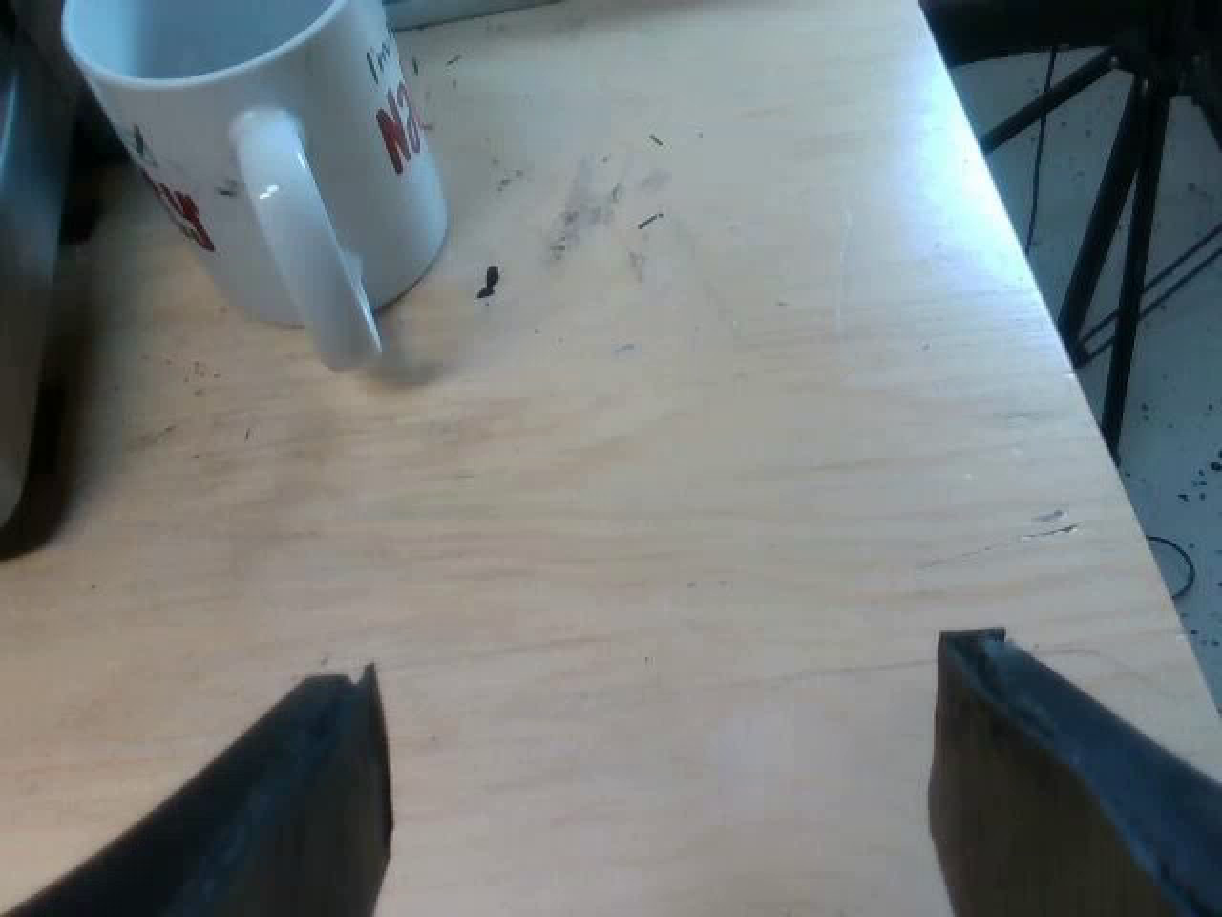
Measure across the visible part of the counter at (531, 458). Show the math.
Actual span ≈ 30.2 cm
Edge pixels: (63, 458), (1108, 458)
Apparent span = 1108 − 63 = 1045 px
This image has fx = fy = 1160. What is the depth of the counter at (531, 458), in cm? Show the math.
Depth = focal length × actual span ÷ apparent span = 1160 × 30.2 ÷ 1045 = 33.5 cm
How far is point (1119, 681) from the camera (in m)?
0.284
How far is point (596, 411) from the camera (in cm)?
34.4
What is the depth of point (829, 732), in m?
0.284
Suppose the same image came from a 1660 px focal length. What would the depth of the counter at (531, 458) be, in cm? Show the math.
Depth = focal length × actual span ÷ apparent span = 1660 × 30.2 ÷ 1045 = 48.0 cm
